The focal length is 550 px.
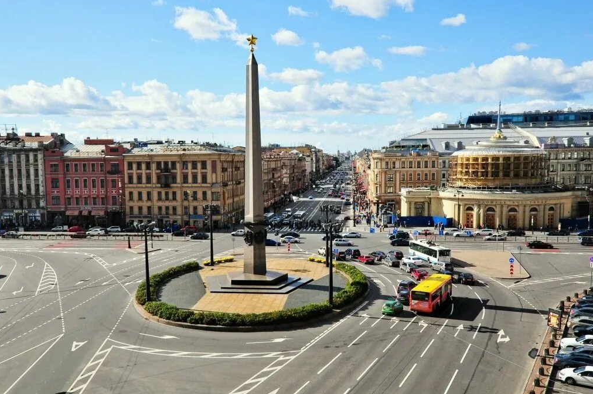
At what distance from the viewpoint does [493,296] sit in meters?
41.9

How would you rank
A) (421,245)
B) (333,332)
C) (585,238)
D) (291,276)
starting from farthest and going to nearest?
(585,238) > (421,245) > (291,276) > (333,332)

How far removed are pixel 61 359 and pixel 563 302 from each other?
3108cm

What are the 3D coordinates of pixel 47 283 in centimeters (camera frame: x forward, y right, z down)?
(4630, -2169, 753)

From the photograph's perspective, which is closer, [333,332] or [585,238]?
[333,332]

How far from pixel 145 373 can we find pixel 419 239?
5069 centimetres

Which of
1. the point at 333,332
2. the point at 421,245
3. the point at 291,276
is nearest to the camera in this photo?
the point at 333,332

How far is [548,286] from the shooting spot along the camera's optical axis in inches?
1805

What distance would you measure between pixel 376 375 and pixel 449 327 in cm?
979

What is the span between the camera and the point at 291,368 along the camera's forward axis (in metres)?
25.9

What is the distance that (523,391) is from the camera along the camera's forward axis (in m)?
24.0

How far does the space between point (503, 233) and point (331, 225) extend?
4608 cm

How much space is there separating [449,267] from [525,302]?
1065cm

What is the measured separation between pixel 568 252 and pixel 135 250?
166 ft

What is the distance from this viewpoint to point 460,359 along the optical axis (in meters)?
27.6

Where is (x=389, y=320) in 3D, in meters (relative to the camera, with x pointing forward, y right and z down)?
(34.62, 5.85, 7.81)

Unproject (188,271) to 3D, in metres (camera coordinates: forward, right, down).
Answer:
(49.18, -9.82, 6.77)

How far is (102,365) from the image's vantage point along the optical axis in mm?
26014

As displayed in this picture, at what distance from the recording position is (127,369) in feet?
83.8

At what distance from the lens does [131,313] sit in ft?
117

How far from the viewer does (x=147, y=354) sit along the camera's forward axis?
91.4ft

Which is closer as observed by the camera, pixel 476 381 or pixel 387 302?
pixel 476 381

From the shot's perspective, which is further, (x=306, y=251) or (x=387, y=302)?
(x=306, y=251)
